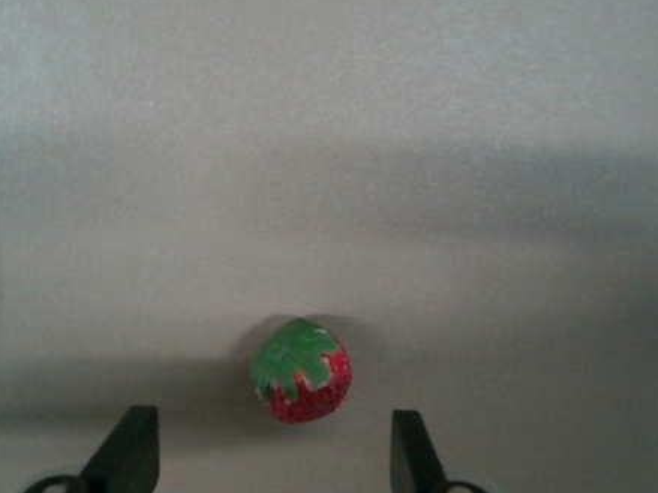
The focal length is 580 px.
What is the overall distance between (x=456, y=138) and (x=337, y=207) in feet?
0.148

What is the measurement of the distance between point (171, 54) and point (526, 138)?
4.65 inches

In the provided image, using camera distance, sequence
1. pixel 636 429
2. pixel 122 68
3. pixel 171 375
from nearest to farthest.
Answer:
pixel 122 68 → pixel 171 375 → pixel 636 429

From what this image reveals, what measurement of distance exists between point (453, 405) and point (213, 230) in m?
0.106

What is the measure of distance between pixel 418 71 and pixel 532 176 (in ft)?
0.173

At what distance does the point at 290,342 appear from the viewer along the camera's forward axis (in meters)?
0.187

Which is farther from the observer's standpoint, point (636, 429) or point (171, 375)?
point (636, 429)

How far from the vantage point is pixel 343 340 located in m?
0.201

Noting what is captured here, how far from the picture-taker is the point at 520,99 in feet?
0.631

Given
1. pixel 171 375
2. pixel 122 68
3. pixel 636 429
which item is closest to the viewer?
pixel 122 68

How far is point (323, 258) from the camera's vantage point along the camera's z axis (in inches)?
7.64

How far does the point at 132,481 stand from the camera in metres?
0.135

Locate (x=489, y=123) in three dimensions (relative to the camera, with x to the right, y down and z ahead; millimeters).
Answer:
(53, -41, 192)

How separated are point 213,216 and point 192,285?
24mm

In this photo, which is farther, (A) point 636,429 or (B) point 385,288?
(A) point 636,429

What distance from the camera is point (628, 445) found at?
22.4cm

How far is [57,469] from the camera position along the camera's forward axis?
197mm

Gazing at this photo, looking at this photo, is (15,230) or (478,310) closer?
(15,230)

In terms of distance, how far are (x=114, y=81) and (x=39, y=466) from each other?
0.433 feet

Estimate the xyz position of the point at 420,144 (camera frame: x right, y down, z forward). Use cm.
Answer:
(3.0, -3.3, 19.1)

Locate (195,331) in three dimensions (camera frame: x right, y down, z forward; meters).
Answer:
(-0.045, 0.029, 0.193)

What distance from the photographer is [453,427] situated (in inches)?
8.38

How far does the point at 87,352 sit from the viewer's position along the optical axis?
0.190 metres
